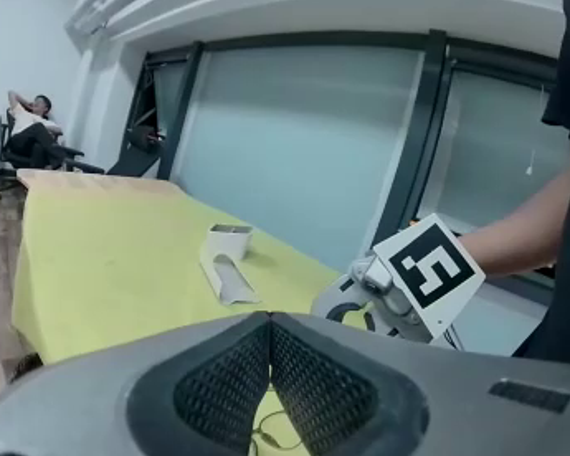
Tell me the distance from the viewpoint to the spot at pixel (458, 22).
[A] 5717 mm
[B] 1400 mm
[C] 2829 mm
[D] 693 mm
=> [D] 693 mm
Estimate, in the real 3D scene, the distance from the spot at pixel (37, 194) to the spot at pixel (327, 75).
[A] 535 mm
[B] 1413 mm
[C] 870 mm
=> [B] 1413 mm
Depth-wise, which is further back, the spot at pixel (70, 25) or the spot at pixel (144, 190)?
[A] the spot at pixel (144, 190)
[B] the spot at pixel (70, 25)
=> [B] the spot at pixel (70, 25)
